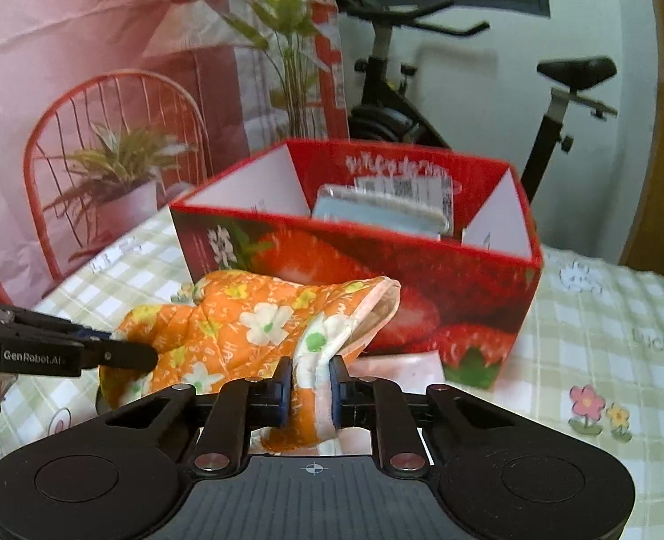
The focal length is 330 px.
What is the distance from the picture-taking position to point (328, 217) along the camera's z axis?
0.451 metres

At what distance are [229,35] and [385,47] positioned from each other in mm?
537

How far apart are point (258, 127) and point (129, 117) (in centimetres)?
34.1

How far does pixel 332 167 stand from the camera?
44.0 centimetres

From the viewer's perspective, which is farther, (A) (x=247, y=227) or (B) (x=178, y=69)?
(B) (x=178, y=69)

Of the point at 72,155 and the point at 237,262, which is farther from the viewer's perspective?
the point at 72,155

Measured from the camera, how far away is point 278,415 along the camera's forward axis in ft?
0.289

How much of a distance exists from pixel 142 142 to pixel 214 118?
185 millimetres

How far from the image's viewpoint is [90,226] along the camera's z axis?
1.722 feet

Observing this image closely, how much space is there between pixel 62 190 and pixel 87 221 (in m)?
0.086

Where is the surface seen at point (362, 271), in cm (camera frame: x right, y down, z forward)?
(2.1, 0.1, 23.1)

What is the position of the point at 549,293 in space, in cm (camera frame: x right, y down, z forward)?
(26.7, 2.5, 34.2)

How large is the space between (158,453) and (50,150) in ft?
2.089

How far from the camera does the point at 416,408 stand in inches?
3.26

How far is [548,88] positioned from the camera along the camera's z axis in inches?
33.46

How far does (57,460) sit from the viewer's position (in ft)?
0.131

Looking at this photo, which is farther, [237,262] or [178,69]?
[178,69]

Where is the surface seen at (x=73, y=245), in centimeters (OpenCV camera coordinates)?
(-50.3, -5.6, 50.5)

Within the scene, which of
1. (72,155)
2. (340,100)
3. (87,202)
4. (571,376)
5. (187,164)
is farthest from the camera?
(340,100)

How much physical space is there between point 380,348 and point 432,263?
0.317 feet

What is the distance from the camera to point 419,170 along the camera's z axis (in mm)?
393

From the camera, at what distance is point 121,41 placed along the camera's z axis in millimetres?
425

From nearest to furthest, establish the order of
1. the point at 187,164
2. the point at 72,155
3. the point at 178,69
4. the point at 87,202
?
the point at 72,155, the point at 87,202, the point at 178,69, the point at 187,164
